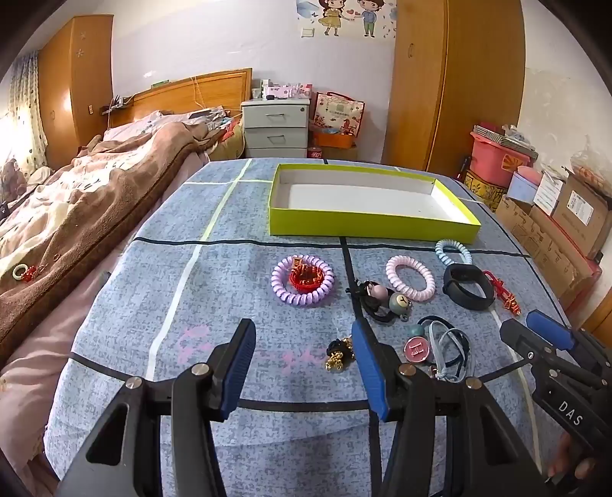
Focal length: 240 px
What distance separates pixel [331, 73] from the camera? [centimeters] 130.6 cm.
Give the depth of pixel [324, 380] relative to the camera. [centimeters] 14.0 cm.
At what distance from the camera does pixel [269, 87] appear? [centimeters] 130.1 cm.
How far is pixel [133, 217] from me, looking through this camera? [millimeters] 466 mm.
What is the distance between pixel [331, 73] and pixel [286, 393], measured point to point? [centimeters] 190.4 cm.
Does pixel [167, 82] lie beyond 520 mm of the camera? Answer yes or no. Yes.
